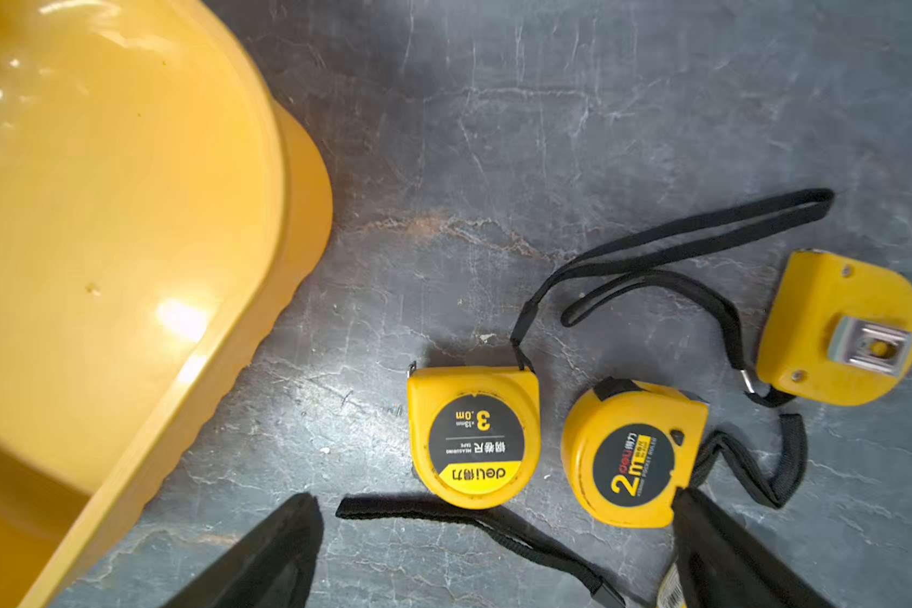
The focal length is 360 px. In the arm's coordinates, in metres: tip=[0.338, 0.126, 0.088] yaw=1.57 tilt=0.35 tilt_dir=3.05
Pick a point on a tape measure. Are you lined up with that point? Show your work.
Tape measure: pixel (473, 409)
Spot straight below the gripper: (491, 434)
Gap right in the image ≈ -0.007 m
Gap up in the image ≈ 0.009 m
Image right, in the arm's axes = (cos(yaw), sin(yaw)) = (cos(1.57), sin(1.57)) = (0.001, 1.000)
Image up, in the arm's axes = (-sin(yaw), cos(yaw)) = (-1.000, 0.001)
Move = gap right × image right + gap up × image up = -0.007 × (0.001, 1.000) + 0.009 × (-1.000, 0.001) = (-0.009, -0.007) m
Goal = tip + move = (0.338, 0.126) + (-0.009, -0.007) = (0.329, 0.119) m
Distance to move = √((-0.009)² + (-0.007)²) = 0.011 m
Lined up (within 0.02 m)? 0.011 < 0.02, so yes
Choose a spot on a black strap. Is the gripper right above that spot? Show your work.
Black strap: pixel (538, 549)
Spot straight below the gripper: (491, 434)
Gap right in the image ≈ 0.025 m
Gap up in the image ≈ -0.070 m
Image right, in the arm's axes = (cos(yaw), sin(yaw)) = (cos(1.57), sin(1.57)) = (0.001, 1.000)
Image up, in the arm's axes = (-sin(yaw), cos(yaw)) = (-1.000, 0.001)
Move = gap right × image right + gap up × image up = 0.025 × (0.001, 1.000) + (-0.070) × (-1.000, 0.001) = (0.070, 0.025) m
Goal = tip + move = (0.338, 0.126) + (0.070, 0.025) = (0.408, 0.151) m
Distance to move = √(0.070² + 0.025²) = 0.074 m
Lined up (within 0.02 m)? 0.074 ≥ 0.02, so no
